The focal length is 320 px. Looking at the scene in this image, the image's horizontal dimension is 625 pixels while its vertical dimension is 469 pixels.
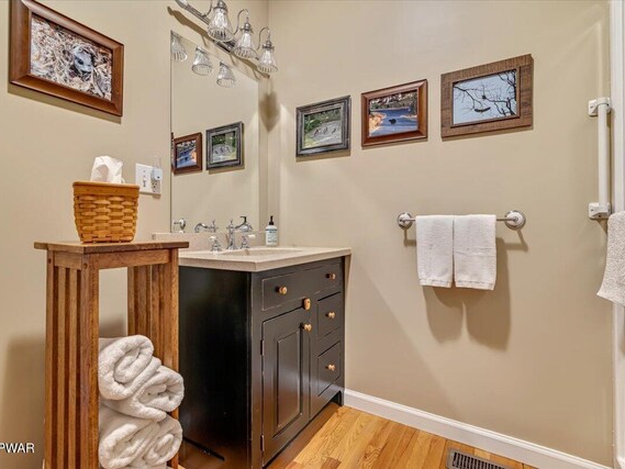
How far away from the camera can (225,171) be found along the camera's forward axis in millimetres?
1846

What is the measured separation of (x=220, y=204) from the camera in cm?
180

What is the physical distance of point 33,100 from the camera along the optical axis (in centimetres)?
105

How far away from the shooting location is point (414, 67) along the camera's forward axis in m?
1.65

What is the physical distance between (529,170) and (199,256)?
1.44m

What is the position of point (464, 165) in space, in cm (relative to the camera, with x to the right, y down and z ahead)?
(71, -33, 154)

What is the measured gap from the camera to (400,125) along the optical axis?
1677 millimetres

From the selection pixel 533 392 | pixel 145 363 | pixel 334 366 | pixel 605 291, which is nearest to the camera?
pixel 145 363

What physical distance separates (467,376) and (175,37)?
2.10 metres

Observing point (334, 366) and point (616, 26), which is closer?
point (616, 26)

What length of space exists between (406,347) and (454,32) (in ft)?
5.11

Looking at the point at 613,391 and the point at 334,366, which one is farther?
the point at 334,366

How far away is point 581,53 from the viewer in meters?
1.32

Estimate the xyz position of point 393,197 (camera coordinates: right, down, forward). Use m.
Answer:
(0.42, -0.20, 1.71)

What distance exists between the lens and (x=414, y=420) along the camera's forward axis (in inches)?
64.5

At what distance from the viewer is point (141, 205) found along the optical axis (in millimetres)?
1371

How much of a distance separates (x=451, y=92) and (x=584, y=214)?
764mm

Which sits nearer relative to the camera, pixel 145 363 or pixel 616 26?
pixel 145 363

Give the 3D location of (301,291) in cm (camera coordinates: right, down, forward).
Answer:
(-5, 25, 143)

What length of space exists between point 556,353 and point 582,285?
30 cm

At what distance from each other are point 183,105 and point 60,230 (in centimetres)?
81

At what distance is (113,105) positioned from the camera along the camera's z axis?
1.26m

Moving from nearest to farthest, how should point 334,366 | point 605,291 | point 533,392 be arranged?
point 605,291 → point 533,392 → point 334,366
